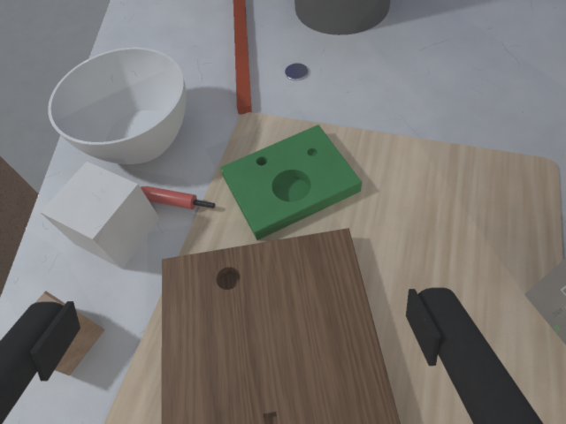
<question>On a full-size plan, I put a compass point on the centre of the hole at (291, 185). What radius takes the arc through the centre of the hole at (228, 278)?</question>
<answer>7.0 cm</answer>
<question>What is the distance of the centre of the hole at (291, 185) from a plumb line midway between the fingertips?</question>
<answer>11.2 cm</answer>
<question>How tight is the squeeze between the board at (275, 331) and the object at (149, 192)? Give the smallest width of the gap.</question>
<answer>3.3 cm</answer>
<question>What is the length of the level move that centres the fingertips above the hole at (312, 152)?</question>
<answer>13.9 cm</answer>
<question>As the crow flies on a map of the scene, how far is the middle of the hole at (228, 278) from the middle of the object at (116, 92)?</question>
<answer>13.6 cm</answer>
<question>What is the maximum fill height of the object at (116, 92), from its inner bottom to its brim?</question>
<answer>4.1 cm</answer>
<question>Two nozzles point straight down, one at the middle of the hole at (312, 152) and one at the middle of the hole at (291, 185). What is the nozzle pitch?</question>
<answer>2.9 cm</answer>
